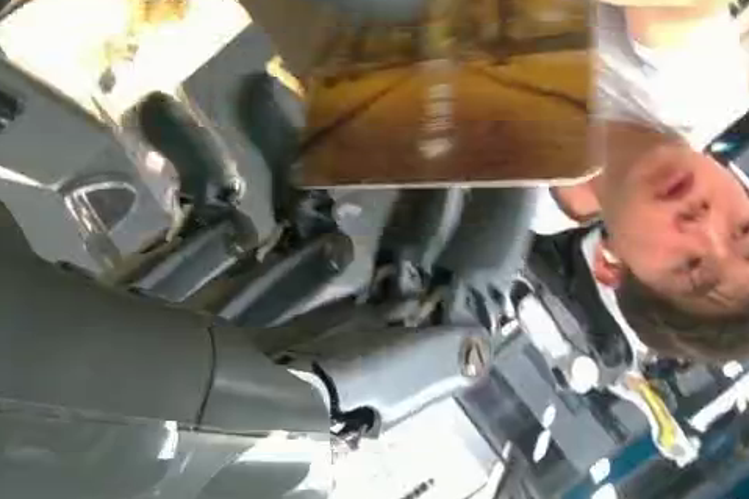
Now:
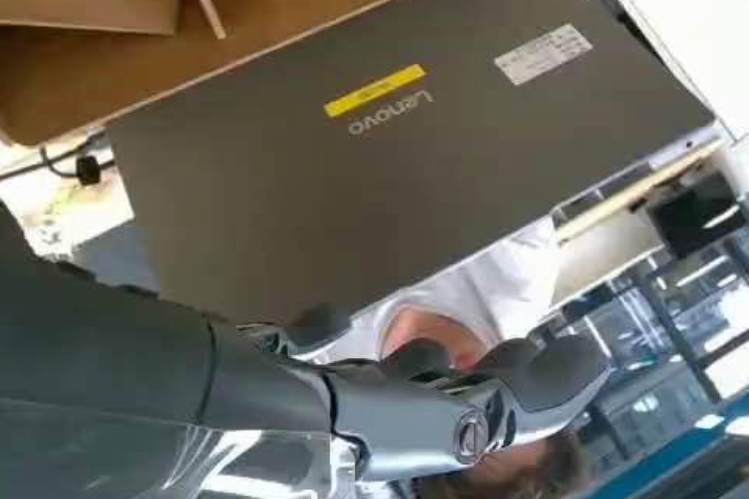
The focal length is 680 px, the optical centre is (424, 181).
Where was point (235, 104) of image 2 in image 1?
out of view
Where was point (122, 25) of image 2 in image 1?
out of view
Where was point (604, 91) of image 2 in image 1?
out of view
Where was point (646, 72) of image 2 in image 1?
out of view
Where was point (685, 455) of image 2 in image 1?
out of view
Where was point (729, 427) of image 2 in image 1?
out of view
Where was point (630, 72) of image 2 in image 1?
out of view
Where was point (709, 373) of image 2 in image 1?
out of view
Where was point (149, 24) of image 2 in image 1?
out of view
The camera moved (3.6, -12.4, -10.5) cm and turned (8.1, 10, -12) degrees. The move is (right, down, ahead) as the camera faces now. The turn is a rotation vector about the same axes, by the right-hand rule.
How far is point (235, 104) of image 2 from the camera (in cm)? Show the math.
Match in image 1: out of view, so can't triangulate
Depth by eye ≈ 47.3 cm
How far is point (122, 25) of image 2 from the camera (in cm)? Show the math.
Match in image 1: out of view, so can't triangulate
Depth by eye ≈ 28.2 cm
